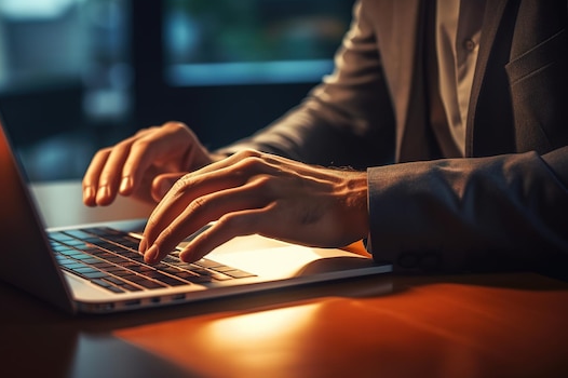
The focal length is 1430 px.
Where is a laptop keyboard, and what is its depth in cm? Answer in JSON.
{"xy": [129, 264], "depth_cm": 121.3}
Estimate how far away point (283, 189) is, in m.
1.237
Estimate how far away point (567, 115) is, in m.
1.474
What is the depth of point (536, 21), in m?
1.475
